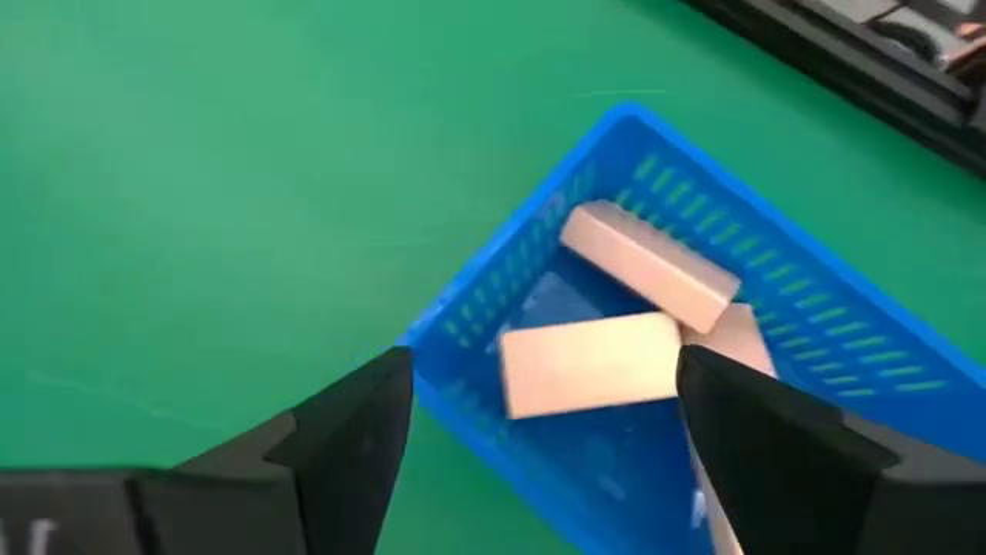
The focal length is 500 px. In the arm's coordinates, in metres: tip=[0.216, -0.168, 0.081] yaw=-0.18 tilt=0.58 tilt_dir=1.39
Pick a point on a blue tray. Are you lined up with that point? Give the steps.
Blue tray: pixel (462, 347)
Going straight down, the gripper lands at: (527, 371)
Error right in the picture ≈ -0.021 m
Error up in the picture ≈ 0.007 m
Picture right, in the arm's axes = (cos(yaw), sin(yaw)) = (cos(-0.18), sin(-0.18)) = (0.984, -0.179)
Picture up, in the arm's axes = (-sin(yaw), cos(yaw)) = (0.179, 0.984)
Move = error right * picture right + error up * picture up = -0.021 * (0.984, -0.179) + 0.007 * (0.179, 0.984) = (-0.019, 0.011) m
New position = tip + move = (0.216, -0.168) + (-0.019, 0.011) = (0.197, -0.157) m
Length of the move = sqrt((-0.019)^2 + 0.011^2) = 0.022 m
Lined up (within 0.02 m)? 0.022 >= 0.02, so no
